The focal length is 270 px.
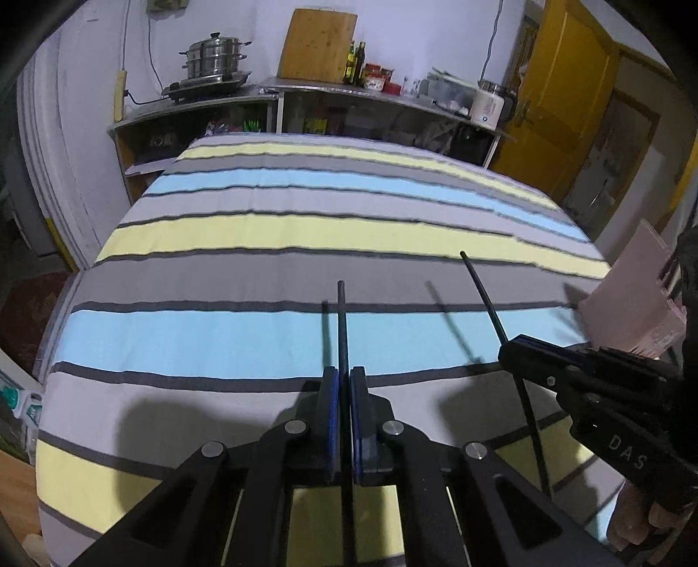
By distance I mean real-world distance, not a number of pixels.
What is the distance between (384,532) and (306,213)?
242mm

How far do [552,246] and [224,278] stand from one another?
0.413m

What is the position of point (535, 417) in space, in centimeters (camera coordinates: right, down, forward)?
(13.2, 7.8, 14.0)

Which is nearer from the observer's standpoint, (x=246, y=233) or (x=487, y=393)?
(x=487, y=393)

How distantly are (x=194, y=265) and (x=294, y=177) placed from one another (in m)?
0.160

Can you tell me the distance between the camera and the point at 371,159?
1.119ft

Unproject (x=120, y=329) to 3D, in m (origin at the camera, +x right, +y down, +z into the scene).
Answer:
(-0.149, 0.016, 0.130)

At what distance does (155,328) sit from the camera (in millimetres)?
138

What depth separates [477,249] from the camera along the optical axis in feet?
0.795

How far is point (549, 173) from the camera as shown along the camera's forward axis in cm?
122.2

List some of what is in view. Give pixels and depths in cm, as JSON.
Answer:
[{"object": "striped tablecloth", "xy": [306, 236], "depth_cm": 21.0}, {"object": "shelf", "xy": [349, 94], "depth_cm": 78.2}]

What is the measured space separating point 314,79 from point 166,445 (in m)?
1.462

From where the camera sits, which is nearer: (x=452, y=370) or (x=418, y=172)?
(x=452, y=370)

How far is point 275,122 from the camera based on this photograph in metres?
0.837

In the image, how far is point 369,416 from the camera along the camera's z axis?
8.5 centimetres

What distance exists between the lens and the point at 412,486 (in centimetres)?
5.6

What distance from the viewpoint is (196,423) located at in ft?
0.369

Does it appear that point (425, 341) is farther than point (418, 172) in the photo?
No
